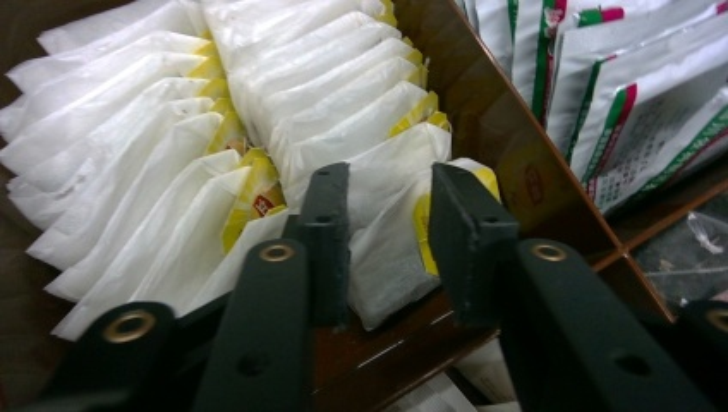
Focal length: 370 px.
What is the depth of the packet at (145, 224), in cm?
8.5
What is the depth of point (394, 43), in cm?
11.7
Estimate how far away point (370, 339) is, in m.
0.109
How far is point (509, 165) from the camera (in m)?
0.110
